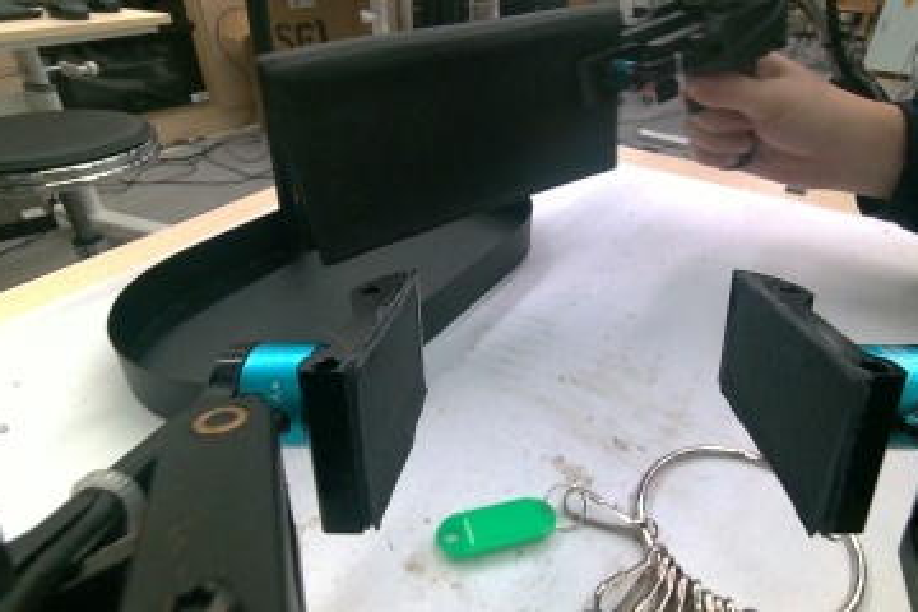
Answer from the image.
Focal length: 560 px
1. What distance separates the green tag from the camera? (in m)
0.216
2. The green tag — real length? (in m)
0.047
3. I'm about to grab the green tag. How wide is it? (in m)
0.018
